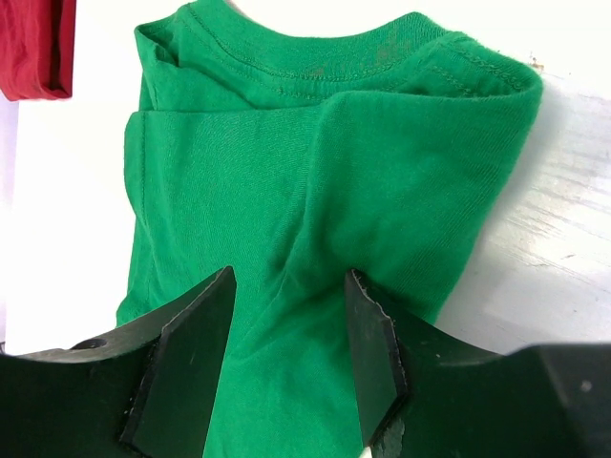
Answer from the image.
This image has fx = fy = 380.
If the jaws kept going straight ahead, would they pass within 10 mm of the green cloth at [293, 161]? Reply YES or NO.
NO
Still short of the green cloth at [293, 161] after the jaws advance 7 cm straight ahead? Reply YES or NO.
NO
